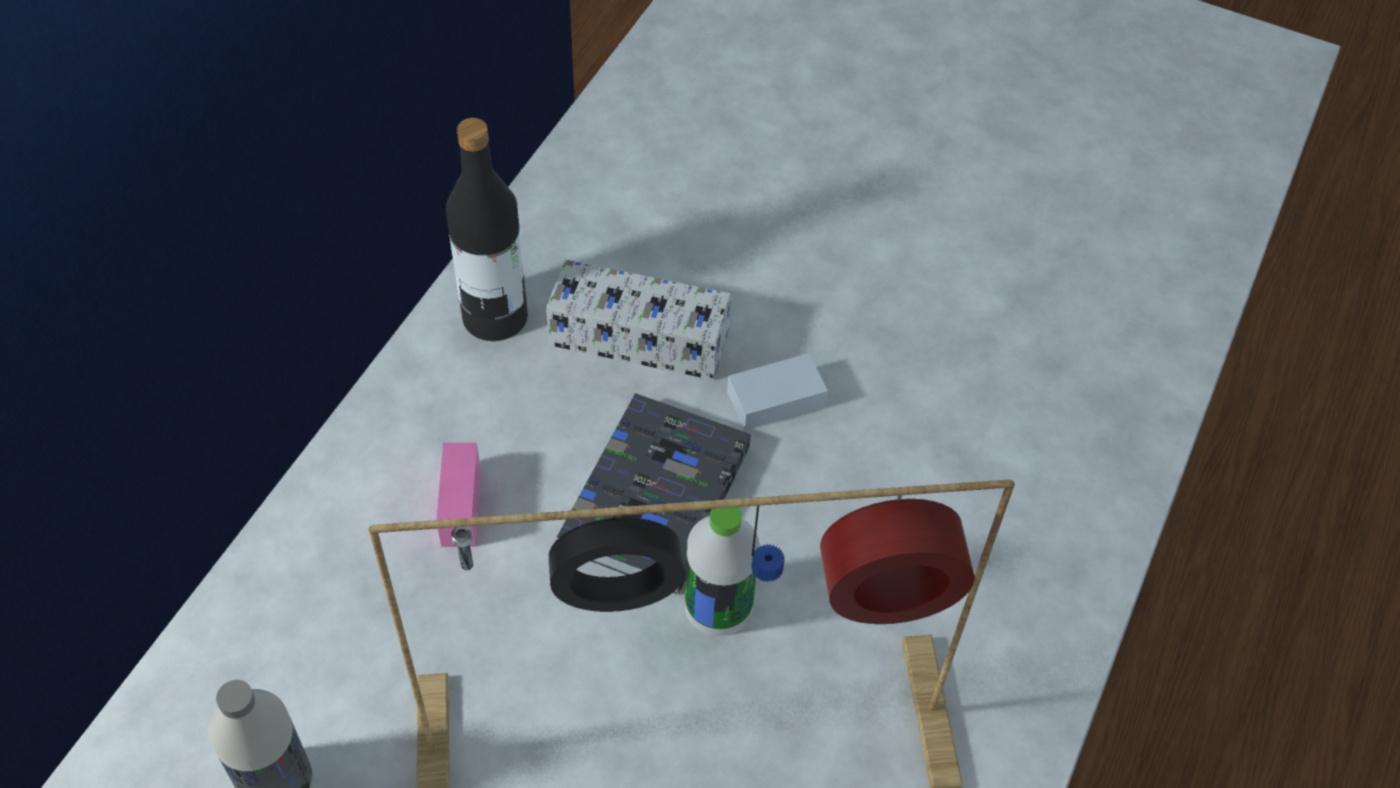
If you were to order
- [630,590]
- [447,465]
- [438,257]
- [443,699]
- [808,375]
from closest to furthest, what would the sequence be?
[630,590] → [443,699] → [447,465] → [808,375] → [438,257]

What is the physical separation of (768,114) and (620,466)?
23.20 inches

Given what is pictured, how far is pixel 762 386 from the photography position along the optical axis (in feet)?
5.724

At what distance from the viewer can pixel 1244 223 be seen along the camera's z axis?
1.950 meters

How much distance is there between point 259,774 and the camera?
1.387 meters

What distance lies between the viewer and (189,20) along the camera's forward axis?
5.978 ft

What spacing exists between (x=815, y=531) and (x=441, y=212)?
1192 millimetres

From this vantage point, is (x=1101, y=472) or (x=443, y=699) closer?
(x=443, y=699)

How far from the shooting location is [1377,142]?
3.149 metres

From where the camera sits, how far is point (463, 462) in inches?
64.99

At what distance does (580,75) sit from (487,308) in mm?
1538

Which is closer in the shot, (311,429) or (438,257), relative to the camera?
(311,429)

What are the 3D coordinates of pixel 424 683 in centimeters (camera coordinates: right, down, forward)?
(-27.0, 28.4, 154.5)

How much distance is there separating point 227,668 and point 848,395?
724 millimetres

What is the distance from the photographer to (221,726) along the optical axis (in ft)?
4.439

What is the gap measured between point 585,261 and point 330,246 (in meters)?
0.606

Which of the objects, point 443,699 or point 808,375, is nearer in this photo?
point 443,699

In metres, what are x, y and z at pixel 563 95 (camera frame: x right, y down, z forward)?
(-0.252, -0.552, 2.914)

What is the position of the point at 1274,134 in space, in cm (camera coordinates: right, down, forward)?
(74.5, -33.6, 204.3)

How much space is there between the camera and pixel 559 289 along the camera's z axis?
69.54 inches

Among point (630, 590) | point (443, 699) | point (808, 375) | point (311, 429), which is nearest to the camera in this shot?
point (630, 590)

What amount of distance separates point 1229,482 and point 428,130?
4.750ft

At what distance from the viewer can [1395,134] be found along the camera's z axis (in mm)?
3164
